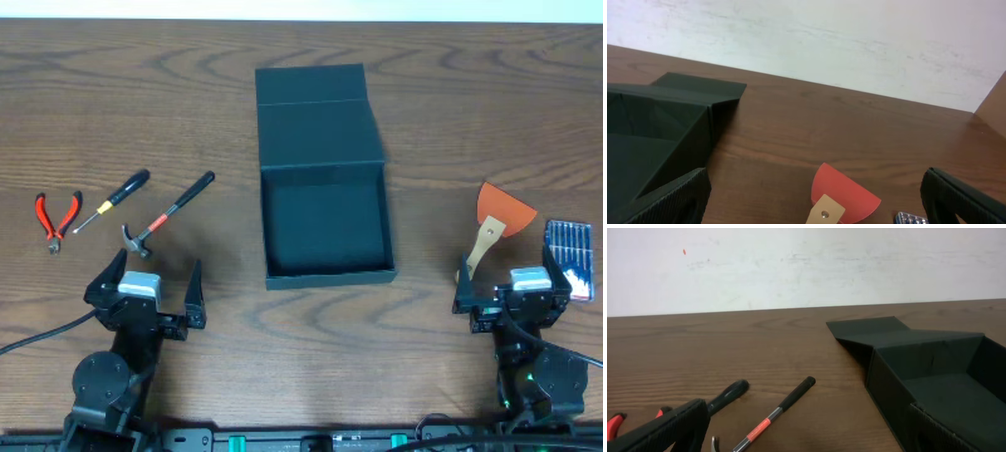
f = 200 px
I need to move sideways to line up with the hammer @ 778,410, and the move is 41 millimeters to the left.
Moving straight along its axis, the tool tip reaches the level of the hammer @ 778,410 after 143 millimeters.
